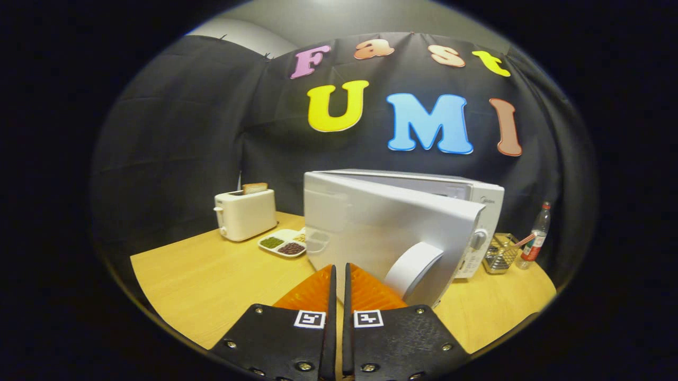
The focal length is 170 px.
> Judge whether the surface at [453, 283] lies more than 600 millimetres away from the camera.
Nope
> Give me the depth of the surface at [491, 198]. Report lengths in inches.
8.7 inches
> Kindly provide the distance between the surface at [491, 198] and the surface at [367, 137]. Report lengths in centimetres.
53.1 centimetres
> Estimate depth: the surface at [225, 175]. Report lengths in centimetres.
80.4 centimetres
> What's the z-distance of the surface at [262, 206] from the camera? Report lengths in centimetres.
53.6 centimetres
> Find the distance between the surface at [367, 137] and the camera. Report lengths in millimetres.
645 millimetres
